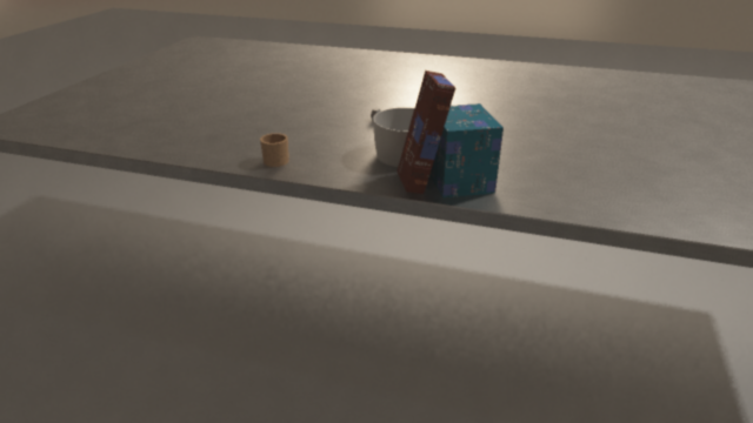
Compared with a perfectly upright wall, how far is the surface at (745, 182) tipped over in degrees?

roughly 90 deg

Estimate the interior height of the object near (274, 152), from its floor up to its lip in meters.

roughly 0.042 m

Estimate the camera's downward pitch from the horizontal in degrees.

roughly 31 deg

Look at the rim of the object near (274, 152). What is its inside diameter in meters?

roughly 0.042 m

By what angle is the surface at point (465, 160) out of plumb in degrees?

roughly 0 deg

